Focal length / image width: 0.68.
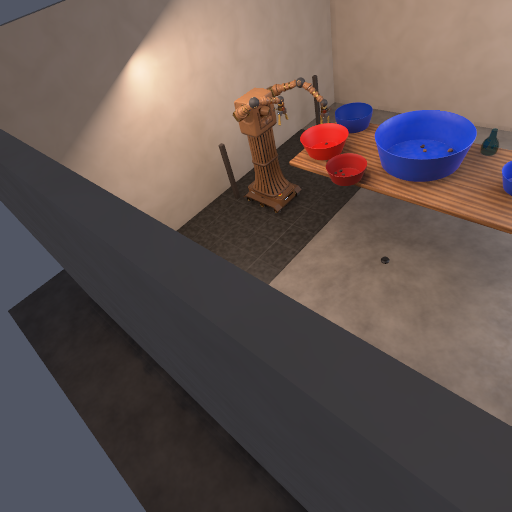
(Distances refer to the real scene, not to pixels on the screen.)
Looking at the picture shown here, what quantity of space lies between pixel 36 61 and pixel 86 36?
456 mm

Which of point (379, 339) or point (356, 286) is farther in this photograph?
point (356, 286)

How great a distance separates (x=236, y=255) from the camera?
386.6 centimetres

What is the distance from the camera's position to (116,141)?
3.382 metres

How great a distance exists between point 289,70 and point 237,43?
101.5cm

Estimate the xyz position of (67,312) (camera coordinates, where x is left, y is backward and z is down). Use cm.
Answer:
(204.4, -383.3, 61.3)

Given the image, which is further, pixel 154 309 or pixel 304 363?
pixel 154 309

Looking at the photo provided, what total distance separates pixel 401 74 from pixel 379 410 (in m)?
5.464

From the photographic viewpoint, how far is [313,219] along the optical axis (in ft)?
13.109

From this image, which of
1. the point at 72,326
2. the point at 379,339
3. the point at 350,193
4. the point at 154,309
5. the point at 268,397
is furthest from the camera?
the point at 350,193

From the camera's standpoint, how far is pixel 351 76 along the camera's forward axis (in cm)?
527.0

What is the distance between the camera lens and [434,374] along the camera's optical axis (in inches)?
103.34

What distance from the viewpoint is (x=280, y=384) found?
391mm

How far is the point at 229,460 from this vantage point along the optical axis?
99.30 inches

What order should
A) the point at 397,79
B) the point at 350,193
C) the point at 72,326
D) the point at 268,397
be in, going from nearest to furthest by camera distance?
the point at 268,397
the point at 72,326
the point at 350,193
the point at 397,79

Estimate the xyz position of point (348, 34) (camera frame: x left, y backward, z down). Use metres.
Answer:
(-1.279, -4.890, -3.063)

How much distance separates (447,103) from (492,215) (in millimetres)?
2883

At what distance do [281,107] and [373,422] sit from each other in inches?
131.55

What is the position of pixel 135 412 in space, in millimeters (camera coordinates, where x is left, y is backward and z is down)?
(992, -2909, 1288)

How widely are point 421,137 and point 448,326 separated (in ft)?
5.460

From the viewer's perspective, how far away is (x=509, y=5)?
11.794 ft

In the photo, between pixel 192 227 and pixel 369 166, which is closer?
pixel 369 166

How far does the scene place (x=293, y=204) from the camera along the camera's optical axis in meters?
4.243
